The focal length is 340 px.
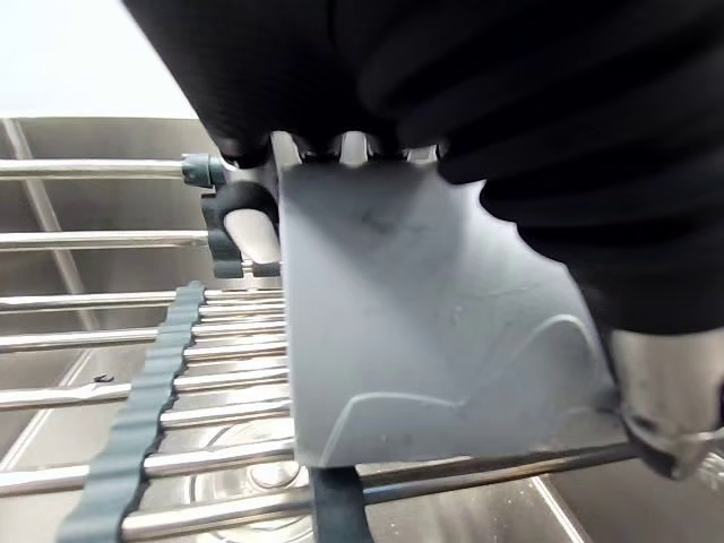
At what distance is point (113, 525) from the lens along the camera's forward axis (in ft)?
0.234

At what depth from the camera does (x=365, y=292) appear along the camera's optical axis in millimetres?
85

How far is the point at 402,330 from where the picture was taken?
0.277 feet

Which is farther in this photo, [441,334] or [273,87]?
[441,334]

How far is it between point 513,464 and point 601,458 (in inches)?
1.01

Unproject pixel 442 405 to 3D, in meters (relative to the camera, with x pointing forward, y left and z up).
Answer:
(0.085, -0.018, -0.031)

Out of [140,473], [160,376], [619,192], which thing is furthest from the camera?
[160,376]

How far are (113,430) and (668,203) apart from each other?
0.132 metres

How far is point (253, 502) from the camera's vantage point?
0.264 ft

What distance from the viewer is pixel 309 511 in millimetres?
85

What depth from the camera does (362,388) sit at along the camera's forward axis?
0.273ft

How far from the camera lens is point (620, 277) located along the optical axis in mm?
58

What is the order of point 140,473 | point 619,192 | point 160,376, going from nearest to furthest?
point 619,192
point 140,473
point 160,376

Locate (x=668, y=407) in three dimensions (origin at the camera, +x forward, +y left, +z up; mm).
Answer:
(69, -60, -26)

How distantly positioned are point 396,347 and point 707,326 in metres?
0.058

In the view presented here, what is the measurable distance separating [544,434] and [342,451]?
52 mm

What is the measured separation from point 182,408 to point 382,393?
0.068 metres

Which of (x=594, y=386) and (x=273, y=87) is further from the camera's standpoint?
(x=594, y=386)

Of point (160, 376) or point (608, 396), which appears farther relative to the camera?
point (160, 376)

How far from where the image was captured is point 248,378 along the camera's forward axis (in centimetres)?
11.2

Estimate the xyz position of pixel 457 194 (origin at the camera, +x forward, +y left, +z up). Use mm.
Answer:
(89, -23, 22)

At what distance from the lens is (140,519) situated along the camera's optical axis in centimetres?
7.4

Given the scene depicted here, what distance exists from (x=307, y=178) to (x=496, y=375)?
7.0cm
